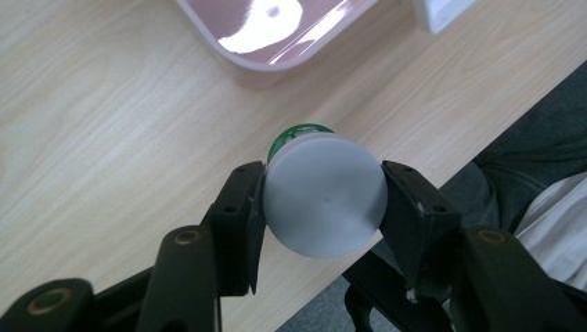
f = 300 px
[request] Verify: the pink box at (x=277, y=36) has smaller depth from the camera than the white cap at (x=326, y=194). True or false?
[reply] false
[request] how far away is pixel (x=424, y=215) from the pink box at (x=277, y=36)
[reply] about 0.194 m
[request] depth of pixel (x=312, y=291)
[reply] about 0.272 m
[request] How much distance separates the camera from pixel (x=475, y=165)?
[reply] about 0.425 m
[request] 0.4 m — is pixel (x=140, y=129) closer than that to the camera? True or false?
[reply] true
